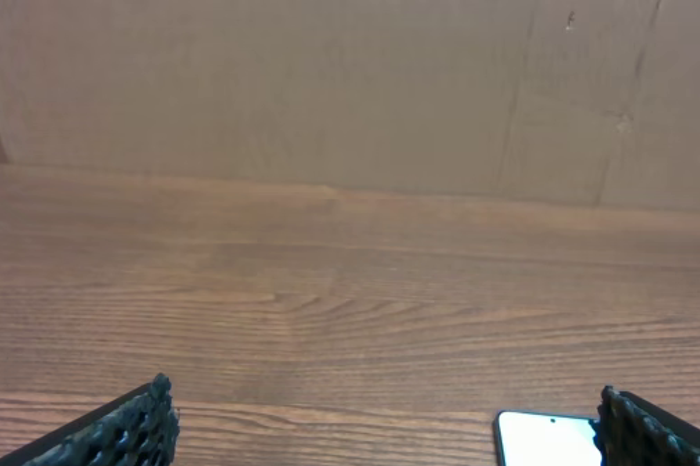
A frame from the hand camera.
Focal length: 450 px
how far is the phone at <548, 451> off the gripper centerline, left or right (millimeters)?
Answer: 99 mm right to line up with the phone at <548, 451>.
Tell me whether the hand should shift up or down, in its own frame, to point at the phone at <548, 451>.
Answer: In the end effector's frame, the vertical direction toward the phone at <548, 451> is down.
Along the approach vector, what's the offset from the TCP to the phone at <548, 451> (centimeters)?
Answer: 12.6 cm.
